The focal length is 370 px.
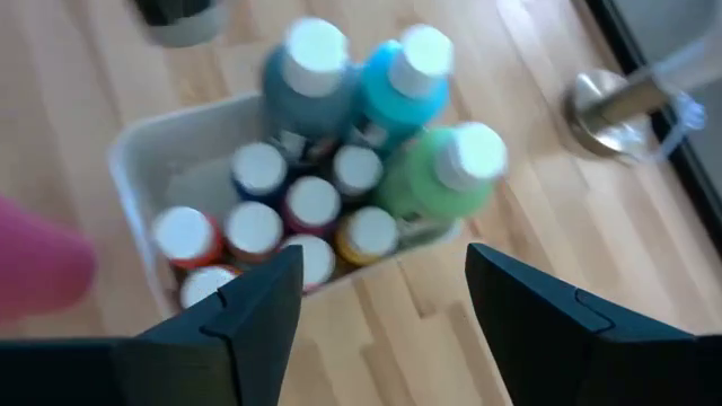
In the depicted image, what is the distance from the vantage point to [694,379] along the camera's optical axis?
0.044 meters

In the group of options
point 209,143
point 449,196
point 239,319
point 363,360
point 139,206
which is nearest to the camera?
point 239,319

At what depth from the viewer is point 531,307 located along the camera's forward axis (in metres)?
0.075

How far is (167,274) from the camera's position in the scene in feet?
0.685

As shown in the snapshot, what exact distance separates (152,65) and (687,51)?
1.503 feet

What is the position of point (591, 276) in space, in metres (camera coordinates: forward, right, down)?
(0.363, 0.231, 0.077)

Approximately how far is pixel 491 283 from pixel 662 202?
1.449ft

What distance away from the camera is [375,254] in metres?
0.215

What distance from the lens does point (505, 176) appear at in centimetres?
36.8

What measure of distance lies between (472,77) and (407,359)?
0.936 ft

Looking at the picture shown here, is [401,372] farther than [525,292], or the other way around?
[401,372]

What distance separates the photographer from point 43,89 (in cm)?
28.5

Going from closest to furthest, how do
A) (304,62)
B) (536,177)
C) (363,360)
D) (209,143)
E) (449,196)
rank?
(304,62) → (449,196) → (209,143) → (363,360) → (536,177)

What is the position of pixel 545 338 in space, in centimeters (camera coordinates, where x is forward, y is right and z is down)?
(7.2, 3.6, 2.7)

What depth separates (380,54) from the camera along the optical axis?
0.653ft

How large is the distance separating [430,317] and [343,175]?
16.6cm

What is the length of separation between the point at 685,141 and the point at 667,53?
0.119 metres

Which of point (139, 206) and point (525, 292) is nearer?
point (525, 292)

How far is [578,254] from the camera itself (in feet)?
1.201

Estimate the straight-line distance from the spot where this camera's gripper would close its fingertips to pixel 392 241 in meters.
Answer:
0.107

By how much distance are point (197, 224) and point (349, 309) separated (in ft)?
0.499

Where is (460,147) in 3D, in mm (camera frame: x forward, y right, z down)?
(165, 45, -24)

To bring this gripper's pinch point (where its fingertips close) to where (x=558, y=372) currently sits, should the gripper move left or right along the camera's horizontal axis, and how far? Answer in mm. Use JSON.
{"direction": "right", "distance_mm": 27}

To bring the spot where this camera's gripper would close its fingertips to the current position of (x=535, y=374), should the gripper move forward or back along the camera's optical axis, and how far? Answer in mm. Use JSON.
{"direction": "back", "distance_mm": 34}

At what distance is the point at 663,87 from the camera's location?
0.337 meters

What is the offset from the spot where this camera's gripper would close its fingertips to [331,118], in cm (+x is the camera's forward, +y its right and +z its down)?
(8.0, -2.5, -6.0)

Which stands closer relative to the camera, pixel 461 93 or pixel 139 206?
pixel 139 206
